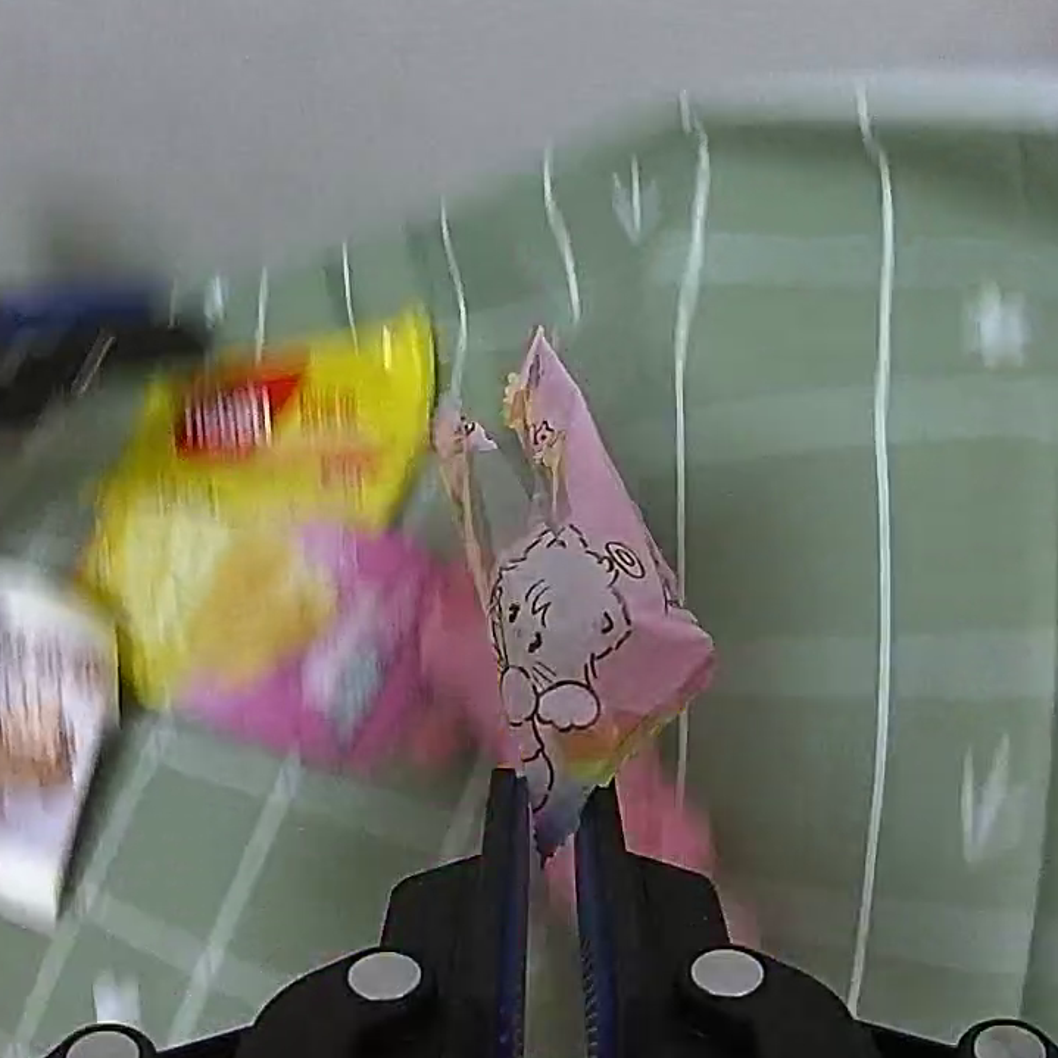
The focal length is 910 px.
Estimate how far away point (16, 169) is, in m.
0.32
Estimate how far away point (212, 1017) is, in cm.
17.9
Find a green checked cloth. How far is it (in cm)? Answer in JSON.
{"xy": [973, 403], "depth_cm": 16.1}
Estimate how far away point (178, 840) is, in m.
0.21
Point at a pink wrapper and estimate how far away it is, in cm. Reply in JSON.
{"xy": [598, 642], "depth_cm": 12.3}
